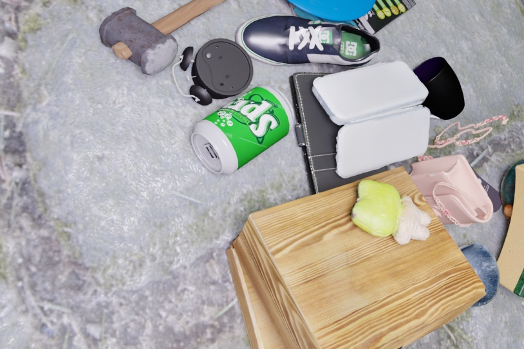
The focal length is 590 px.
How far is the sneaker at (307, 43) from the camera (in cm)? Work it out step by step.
Edge pixels: (235, 39), (379, 41)
Actual span parallel to the image plane ≈ 23.2 cm
Span in the image = √((379 - 235)² + (41 - 39)²) = 144 px
Depth = focal length · actual span / span in the image = 590 · 23.2 / 144 = 95.1 cm
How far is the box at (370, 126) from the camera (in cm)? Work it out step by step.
Edge pixels: (328, 117), (426, 87)
Actual span parallel to the image plane ≈ 17.1 cm
Span in the image = √((426 - 328)² + (117 - 87)²) = 102 px
Depth = focal length · actual span / span in the image = 590 · 17.1 / 102 = 98.9 cm
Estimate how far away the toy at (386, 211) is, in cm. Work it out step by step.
Edge pixels: (351, 209), (429, 234)
Actual span parallel to the image plane ≈ 11.2 cm
Span in the image = √((429 - 351)² + (234 - 209)²) = 82 px
Depth = focal length · actual span / span in the image = 590 · 11.2 / 82 = 80.6 cm
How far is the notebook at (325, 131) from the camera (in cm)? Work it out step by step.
Edge pixels: (315, 72), (349, 183)
Actual span parallel to the image plane ≈ 19.4 cm
Span in the image = √((349 - 315)² + (183 - 72)²) = 116 px
Depth = focal length · actual span / span in the image = 590 · 19.4 / 116 = 98.7 cm
